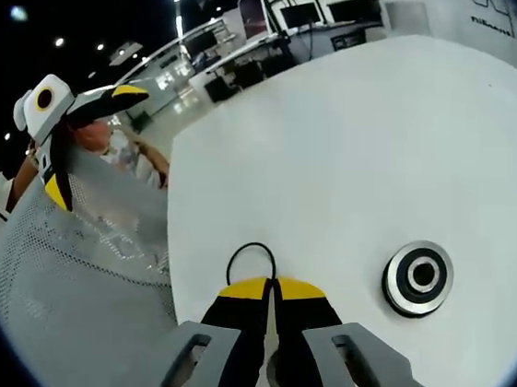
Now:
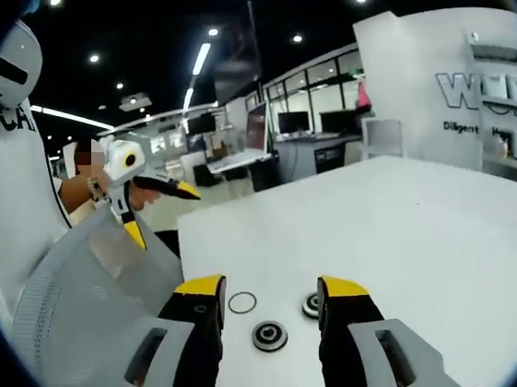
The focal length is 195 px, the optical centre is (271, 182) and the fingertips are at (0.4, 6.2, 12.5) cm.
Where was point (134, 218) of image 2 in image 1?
[58, 172]
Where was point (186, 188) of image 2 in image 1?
[127, 90]
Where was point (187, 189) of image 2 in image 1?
[128, 91]
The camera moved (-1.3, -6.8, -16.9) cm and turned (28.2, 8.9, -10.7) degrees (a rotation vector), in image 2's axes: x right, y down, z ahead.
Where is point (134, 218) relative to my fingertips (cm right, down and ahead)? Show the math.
Same point in image 1: (58, 172)
Lens distortion: too large to triangulate
Estimated depth ≈ 24.0 cm
Right of the camera ≈ -20.9 cm
Down from the camera ≈ 5.5 cm
From the fingertips = (right, down, depth) - fingertips = (-20.9, 5.5, 24.0) - (0.4, 6.2, 12.5) = (-21.3, -0.7, 11.5) cm
Would closing now pinch that exact spot? no
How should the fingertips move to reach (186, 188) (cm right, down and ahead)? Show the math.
Same point in image 1: (127, 90)
Lens distortion: too large to triangulate
Estimated depth ≈ 33.2 cm
Right of the camera ≈ -15.5 cm
Down from the camera ≈ 1.1 cm
From the fingertips = (right, down, depth) - fingertips = (-15.5, 1.1, 33.2) - (0.4, 6.2, 12.5) = (-15.9, -5.1, 20.7) cm
Would closing now pinch that exact spot? no
